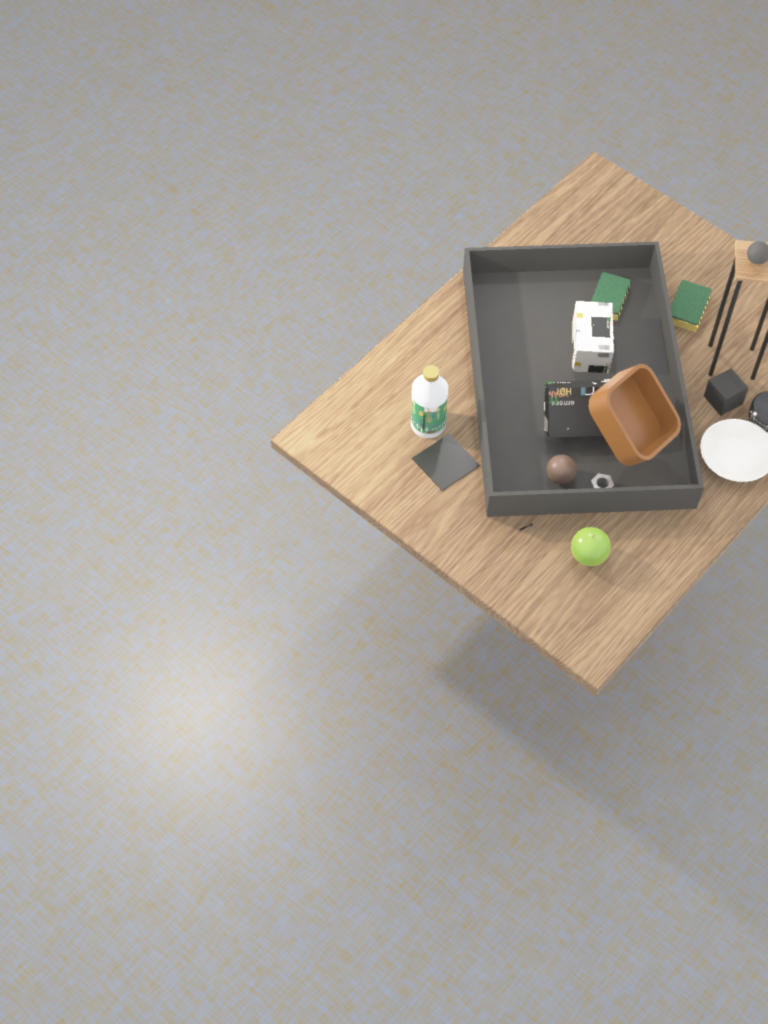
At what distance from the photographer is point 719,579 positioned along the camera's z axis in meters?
3.572

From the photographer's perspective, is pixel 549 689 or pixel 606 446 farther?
pixel 549 689

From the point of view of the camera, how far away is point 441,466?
2.956 m

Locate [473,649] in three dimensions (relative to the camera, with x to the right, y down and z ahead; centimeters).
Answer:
(20.3, 31.1, 347.4)

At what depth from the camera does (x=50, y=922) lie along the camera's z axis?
314.6cm

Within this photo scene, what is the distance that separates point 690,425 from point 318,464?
0.715 metres

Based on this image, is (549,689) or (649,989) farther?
(549,689)

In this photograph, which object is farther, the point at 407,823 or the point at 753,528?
the point at 753,528

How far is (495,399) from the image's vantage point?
303.9 centimetres

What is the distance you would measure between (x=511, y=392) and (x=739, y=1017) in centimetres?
132.4

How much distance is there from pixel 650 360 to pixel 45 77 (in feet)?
7.278

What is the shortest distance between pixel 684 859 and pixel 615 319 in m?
1.137

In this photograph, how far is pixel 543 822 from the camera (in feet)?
10.706

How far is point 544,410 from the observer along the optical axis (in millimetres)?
2988

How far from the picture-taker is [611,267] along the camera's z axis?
3.211 meters

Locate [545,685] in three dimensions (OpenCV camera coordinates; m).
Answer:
(0.361, 0.388, 3.429)

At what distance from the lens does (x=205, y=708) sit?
11.139 ft
